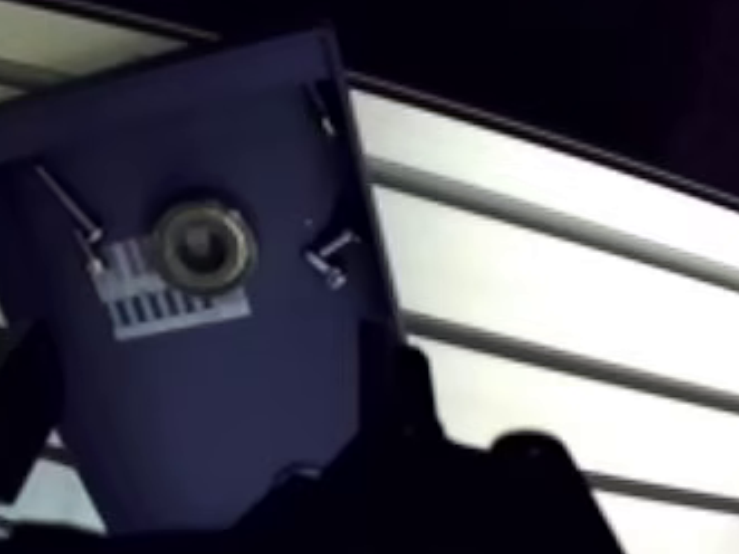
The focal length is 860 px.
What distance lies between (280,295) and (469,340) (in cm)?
7.3

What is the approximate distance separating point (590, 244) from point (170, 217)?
5.62 inches

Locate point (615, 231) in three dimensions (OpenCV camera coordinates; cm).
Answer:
(8.6, -1.6, 29.3)

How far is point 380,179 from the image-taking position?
0.929ft

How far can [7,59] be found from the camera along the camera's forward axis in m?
0.256

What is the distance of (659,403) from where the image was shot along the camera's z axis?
0.321 meters

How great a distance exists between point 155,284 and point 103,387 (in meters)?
0.048

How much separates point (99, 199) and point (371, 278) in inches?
3.68

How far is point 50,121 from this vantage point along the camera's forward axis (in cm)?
23.5

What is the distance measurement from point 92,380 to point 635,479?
21.9cm

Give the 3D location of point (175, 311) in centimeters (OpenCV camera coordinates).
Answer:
(-6.7, 1.2, 28.9)

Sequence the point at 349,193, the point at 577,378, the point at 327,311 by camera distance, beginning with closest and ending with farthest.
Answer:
the point at 349,193, the point at 327,311, the point at 577,378

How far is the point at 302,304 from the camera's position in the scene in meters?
0.290

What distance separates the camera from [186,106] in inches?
9.21

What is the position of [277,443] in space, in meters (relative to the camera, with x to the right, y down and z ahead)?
(-0.034, 0.062, 0.314)

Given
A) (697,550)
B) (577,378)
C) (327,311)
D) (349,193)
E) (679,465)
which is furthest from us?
(697,550)

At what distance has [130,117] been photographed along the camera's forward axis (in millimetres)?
235

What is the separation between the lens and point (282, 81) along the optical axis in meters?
0.232

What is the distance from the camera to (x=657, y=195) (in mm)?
283

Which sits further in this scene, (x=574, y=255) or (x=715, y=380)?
(x=715, y=380)

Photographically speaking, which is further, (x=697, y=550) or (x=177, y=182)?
(x=697, y=550)

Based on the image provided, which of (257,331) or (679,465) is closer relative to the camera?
(257,331)

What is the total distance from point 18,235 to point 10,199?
1.3cm
